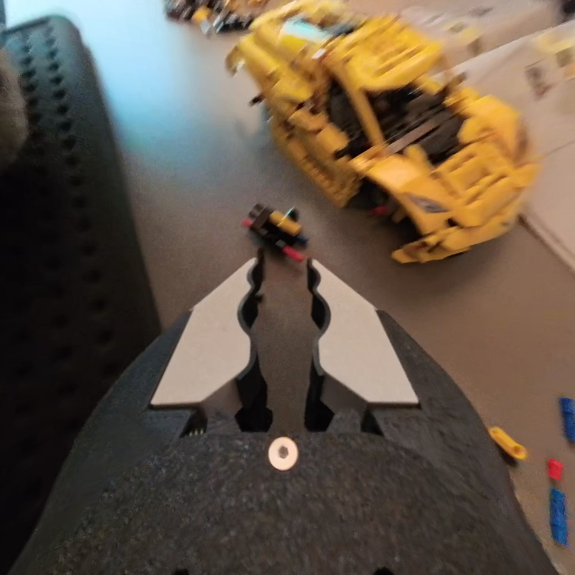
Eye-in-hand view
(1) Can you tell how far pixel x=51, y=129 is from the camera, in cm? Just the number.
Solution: 20.6
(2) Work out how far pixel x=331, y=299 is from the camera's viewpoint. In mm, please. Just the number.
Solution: 100
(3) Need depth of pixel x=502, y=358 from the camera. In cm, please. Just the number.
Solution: 16.1
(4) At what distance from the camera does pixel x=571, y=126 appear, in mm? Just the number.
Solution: 216
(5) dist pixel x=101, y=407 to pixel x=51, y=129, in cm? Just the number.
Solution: 26.9
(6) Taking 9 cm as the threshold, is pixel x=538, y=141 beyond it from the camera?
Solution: Yes.
